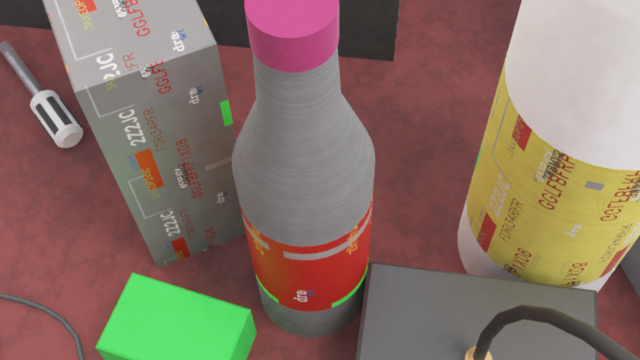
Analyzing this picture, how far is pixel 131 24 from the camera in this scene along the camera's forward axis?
33.0 cm

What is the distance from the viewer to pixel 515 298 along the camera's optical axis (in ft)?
1.274

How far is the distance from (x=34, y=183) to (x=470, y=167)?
0.268 metres

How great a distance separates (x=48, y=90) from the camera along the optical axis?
0.506 m

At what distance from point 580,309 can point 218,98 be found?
20.0cm

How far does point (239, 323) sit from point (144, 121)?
118 millimetres

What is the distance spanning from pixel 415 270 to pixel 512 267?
0.166ft

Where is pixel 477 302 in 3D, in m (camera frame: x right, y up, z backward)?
(0.077, -0.060, -0.388)

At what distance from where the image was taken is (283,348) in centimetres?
43.4

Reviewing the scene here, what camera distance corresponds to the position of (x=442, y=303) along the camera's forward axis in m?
0.388

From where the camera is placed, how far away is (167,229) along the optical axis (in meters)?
0.427

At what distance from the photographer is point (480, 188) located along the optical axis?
0.391 meters

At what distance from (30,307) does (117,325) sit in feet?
0.250

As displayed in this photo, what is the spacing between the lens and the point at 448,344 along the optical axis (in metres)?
0.377

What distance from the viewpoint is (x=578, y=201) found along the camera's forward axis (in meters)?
0.332

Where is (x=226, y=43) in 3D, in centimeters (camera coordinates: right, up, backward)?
(-6.4, 9.3, -54.0)

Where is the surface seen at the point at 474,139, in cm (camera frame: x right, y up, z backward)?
(9.7, 2.6, -50.0)
